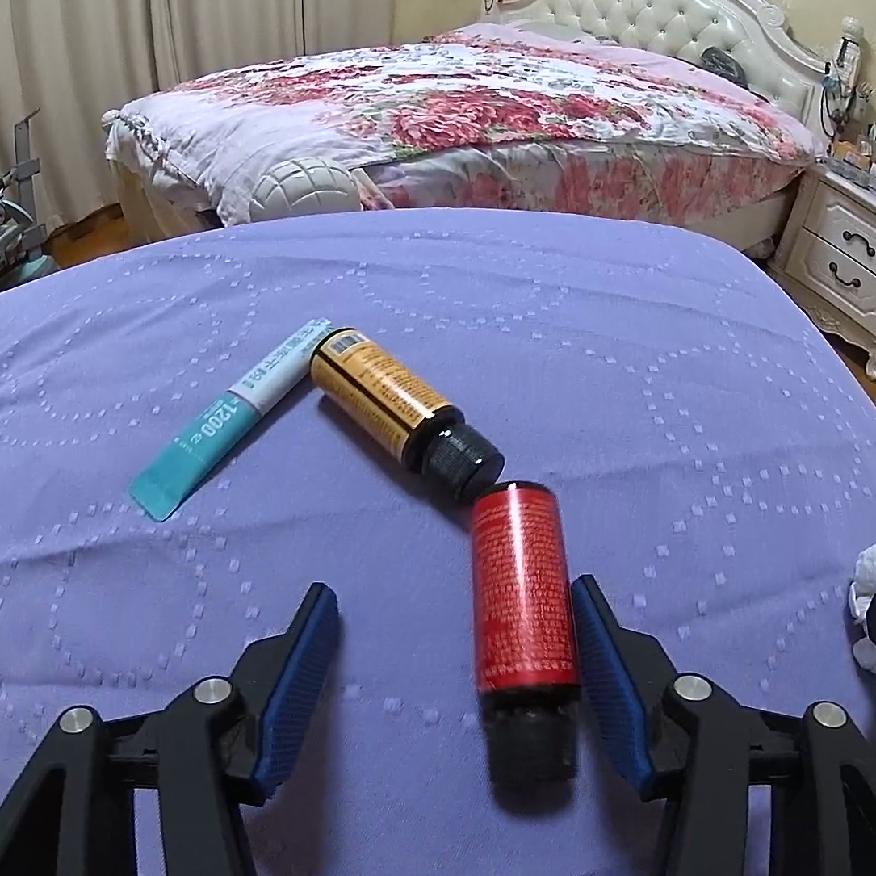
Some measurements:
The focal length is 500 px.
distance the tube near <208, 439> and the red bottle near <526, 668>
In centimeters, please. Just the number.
12.0

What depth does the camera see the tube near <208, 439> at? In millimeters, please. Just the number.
149

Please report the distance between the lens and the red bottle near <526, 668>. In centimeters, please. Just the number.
9.5

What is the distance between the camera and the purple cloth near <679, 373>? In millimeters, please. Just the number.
183

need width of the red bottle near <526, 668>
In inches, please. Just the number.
0.8

